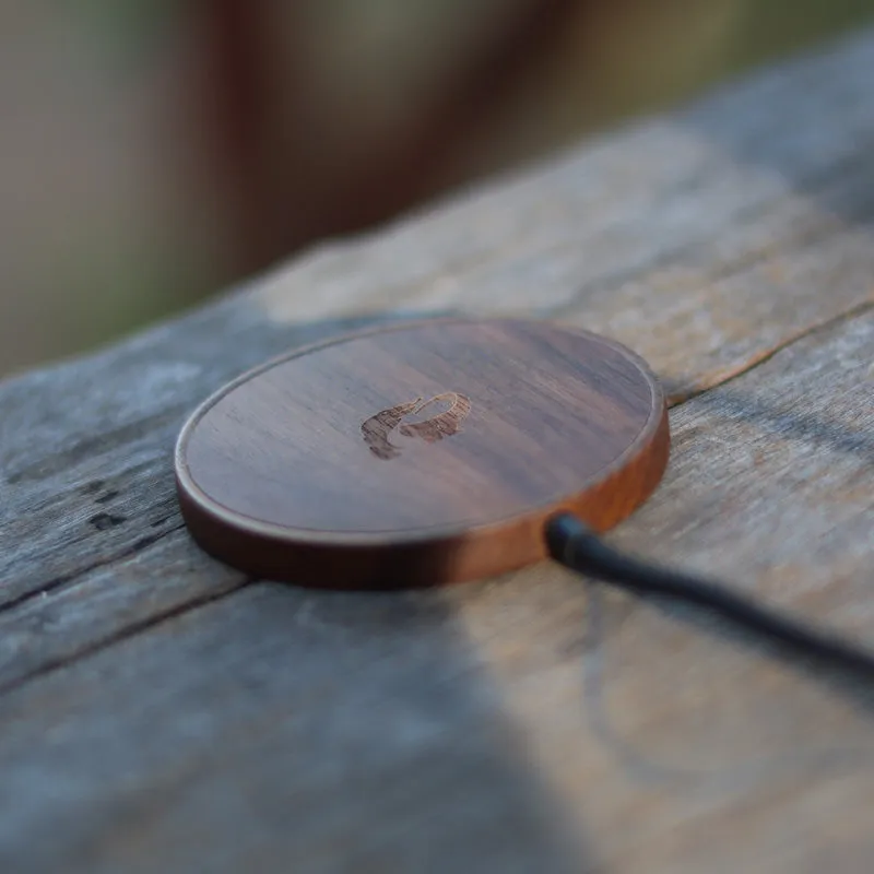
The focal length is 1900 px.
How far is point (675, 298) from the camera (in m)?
0.435
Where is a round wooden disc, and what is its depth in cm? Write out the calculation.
Position in the image: (421, 455)
Opposite edges: (180, 489), (665, 411)
Apparent size = sqrt((665 - 180)^2 + (489 - 411)^2) = 491 px
Actual size ≈ 8.9 cm
Distance from the camera = focal length * actual size / apparent size = 1900 * 8.9 / 491 = 34.4 cm
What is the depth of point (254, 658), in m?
0.315
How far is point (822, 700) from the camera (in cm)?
29.2
